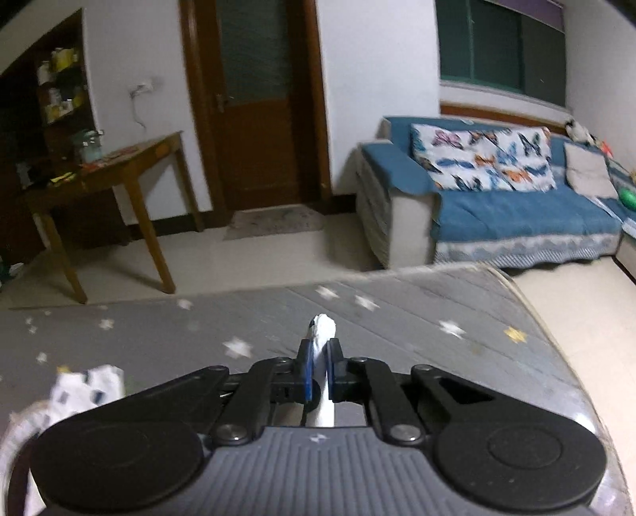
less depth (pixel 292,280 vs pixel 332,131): pixel 292,280
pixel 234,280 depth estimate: 153cm
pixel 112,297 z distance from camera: 149cm
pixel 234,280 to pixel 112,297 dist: 82cm
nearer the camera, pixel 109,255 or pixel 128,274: pixel 128,274
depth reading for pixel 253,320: 34cm
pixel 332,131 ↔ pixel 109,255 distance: 192cm
